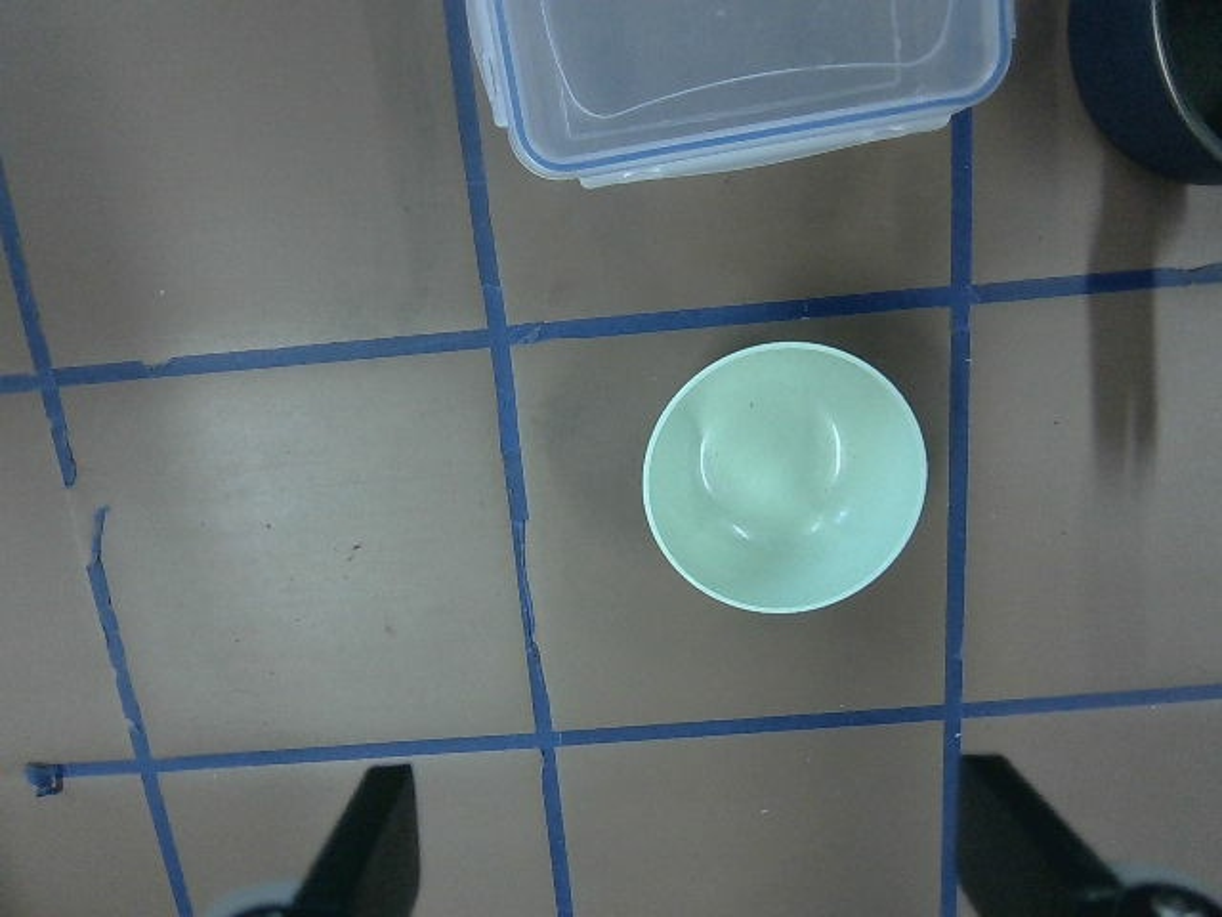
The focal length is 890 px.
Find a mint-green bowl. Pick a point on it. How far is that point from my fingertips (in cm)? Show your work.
Where the fingertips would meet: at (680, 778), depth ≈ 16.0 cm
Mint-green bowl: at (787, 469), depth ≈ 47.3 cm
Forward = object depth - fingertip depth = 47.3 - 16.0 = 31.3 cm
Right of the fingertips ≈ 8.0 cm
Down from the fingertips ≈ -5.2 cm
Distance = √(forward² + right² + down²) = √(31.3² + 8.0² + (-5.2)²) = 32.7 cm
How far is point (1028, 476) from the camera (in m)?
0.48
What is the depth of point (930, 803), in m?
0.54
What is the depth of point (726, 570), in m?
0.46
